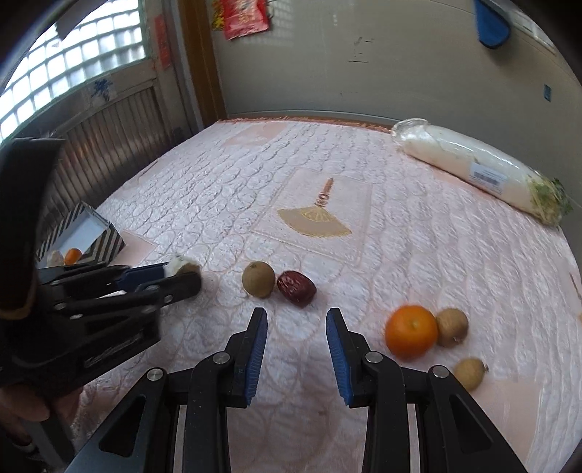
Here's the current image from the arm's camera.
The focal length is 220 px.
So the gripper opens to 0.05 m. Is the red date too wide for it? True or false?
False.
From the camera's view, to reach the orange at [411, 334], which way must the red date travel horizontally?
Right.
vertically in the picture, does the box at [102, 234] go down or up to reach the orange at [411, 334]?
Down.
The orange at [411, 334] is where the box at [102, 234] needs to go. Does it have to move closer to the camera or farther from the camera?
Closer.
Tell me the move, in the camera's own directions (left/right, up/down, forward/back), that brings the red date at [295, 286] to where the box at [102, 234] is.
Left 0.217 m, up 0.046 m, forward 0.036 m.
